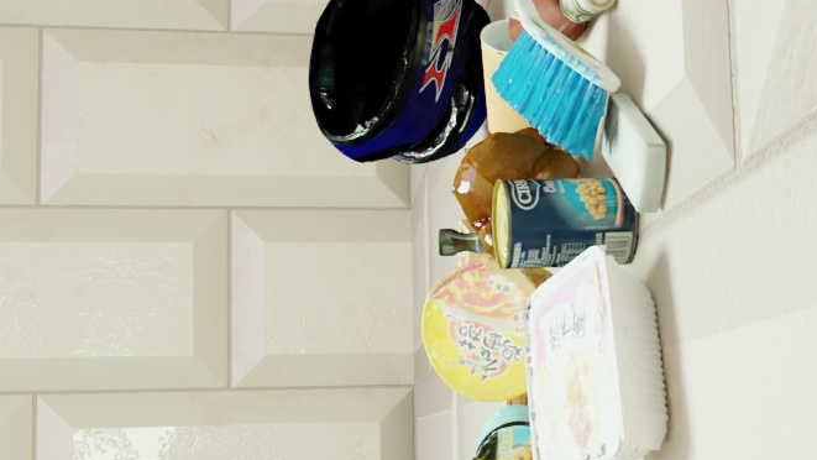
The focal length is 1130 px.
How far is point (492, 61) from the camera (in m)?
1.261
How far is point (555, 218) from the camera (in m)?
0.910
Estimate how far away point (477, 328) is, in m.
1.071
